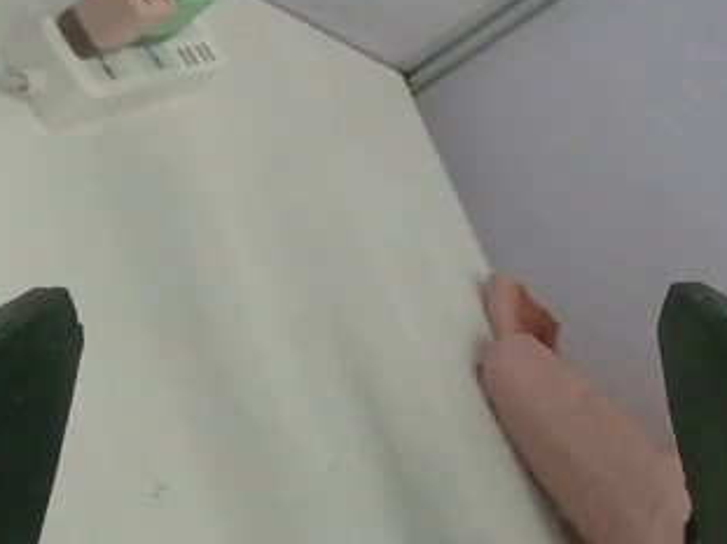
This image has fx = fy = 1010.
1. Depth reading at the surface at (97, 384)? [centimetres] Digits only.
44.8
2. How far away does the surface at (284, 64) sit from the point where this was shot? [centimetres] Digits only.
77.0
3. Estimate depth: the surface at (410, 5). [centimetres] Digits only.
94.1
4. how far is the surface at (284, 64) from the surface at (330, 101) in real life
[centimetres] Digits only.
5.9
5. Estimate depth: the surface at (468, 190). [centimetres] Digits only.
102.8
